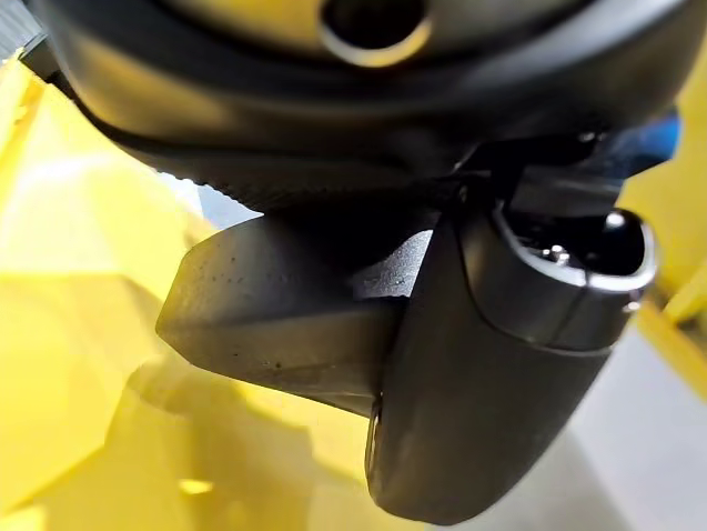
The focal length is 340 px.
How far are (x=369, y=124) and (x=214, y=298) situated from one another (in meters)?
0.074

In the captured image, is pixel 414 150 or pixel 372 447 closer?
pixel 414 150

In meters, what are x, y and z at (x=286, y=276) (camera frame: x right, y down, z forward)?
(-0.018, 0.003, 0.092)

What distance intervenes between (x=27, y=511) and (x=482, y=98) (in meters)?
0.180

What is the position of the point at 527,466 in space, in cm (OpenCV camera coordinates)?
(3.8, 4.4, 7.0)

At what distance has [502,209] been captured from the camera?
2.34 inches

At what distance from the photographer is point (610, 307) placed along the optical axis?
0.177 feet

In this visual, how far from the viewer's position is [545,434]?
6.5 cm

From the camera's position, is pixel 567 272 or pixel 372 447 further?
pixel 372 447

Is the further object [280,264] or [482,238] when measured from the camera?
[280,264]

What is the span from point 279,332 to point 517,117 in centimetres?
7.2

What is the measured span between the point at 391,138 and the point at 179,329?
89 millimetres

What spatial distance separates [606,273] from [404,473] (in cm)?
6.4

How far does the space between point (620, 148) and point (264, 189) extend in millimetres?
64

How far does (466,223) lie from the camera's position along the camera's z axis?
62mm

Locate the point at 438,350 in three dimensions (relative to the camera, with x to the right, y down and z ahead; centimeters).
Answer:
(1.8, 1.8, 6.9)

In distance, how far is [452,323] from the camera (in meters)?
0.066

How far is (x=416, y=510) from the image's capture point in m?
0.085

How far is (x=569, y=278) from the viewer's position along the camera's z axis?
5.2cm

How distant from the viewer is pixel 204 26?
0.048 metres

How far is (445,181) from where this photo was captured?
69 mm
